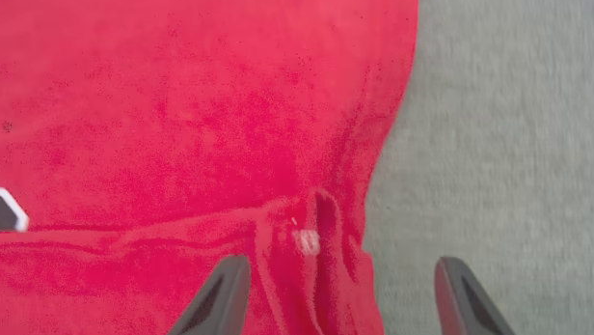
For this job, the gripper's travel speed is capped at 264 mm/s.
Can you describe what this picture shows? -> A soft red cloth with folds lies on a grey woven surface, with two dark gripper fingers reaching in from the bottom edge.
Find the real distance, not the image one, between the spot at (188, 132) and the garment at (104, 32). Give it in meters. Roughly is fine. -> 0.06m.
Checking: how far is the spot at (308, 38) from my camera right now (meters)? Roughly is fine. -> 0.18m.
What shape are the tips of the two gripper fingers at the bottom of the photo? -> Rounded
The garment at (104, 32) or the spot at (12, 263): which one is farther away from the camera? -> The garment at (104, 32).
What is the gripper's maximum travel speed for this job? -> 264 mm/s
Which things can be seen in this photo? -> Red cloth, grey woven surface, two gripper fingers, a black-and-white object at the left edge
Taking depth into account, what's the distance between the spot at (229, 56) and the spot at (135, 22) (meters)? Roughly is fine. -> 0.05m.
